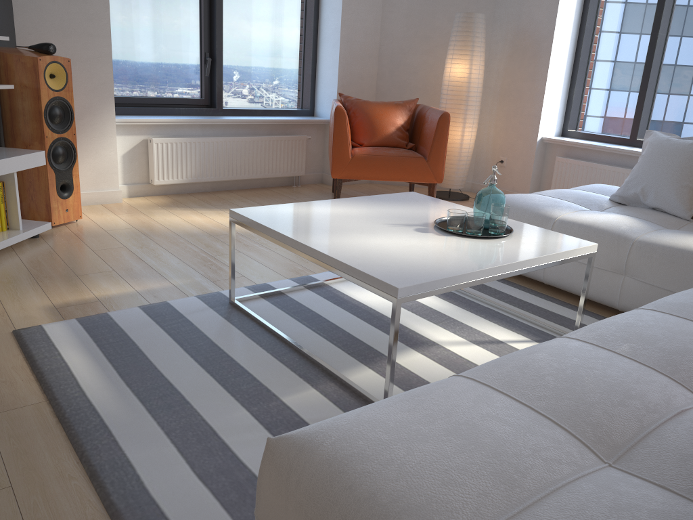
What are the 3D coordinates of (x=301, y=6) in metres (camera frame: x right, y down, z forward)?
(-0.41, -2.29, 5.42)

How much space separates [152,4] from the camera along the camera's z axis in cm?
465

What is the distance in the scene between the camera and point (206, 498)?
1499 mm

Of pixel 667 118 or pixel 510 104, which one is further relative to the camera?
pixel 510 104

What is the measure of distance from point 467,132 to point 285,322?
10.5 feet

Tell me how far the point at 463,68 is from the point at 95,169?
118 inches

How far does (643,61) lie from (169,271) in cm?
404

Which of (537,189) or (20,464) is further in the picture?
(537,189)

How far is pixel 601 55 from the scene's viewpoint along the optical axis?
5.05 meters

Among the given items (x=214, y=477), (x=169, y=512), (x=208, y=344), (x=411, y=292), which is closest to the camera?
(x=169, y=512)

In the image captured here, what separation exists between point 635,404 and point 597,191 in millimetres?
2747

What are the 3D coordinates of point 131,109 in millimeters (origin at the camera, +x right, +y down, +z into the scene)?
(-1666, -1167, 4653)

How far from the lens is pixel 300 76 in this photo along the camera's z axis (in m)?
5.62

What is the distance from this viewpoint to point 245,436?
1758 mm

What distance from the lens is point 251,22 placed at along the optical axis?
17.0 feet

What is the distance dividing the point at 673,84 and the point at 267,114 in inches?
130

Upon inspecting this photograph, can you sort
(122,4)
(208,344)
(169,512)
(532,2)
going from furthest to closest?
(532,2)
(122,4)
(208,344)
(169,512)

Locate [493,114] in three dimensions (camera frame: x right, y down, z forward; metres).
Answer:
(1.33, -1.32, 5.45)

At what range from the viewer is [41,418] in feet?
5.90

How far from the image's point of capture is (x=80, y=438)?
1702 millimetres

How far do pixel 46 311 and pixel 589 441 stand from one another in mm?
2222

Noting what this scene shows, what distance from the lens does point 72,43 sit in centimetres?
398

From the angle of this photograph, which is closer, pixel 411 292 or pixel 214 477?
pixel 214 477
